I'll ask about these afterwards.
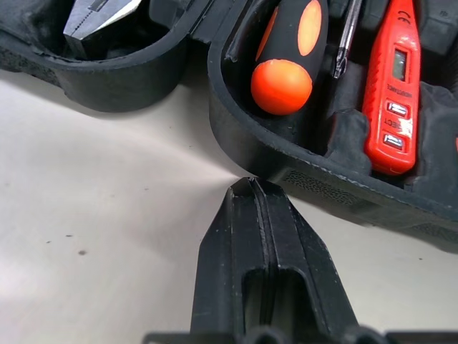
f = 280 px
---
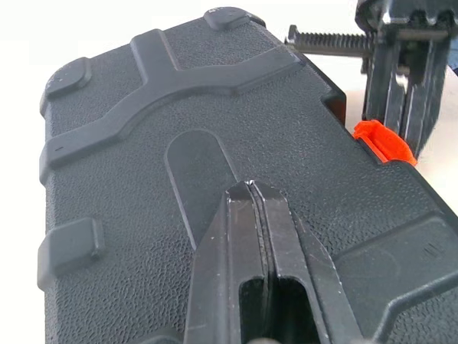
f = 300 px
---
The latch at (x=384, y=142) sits 0.120m from the camera.
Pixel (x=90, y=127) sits 0.145m from the camera.
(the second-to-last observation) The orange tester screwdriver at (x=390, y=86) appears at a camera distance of 0.099m.
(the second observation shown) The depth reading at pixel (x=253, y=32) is 0.158m.
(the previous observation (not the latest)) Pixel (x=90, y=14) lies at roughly 0.087m from the camera.
